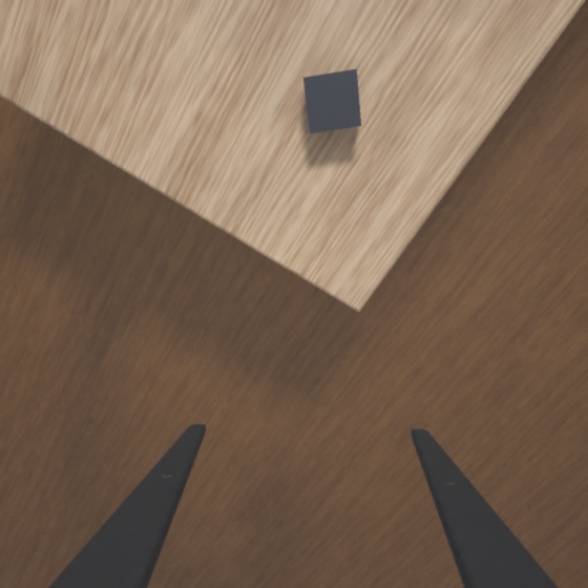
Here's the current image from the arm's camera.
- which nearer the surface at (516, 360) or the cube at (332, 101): The cube at (332, 101).
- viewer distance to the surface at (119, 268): 1.2 metres.
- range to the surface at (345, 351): 1.2 metres.
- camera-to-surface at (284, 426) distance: 1.3 metres.
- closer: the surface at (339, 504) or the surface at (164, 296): The surface at (164, 296).
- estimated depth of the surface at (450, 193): 1.1 metres.
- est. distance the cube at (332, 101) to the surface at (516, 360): 1.2 metres.
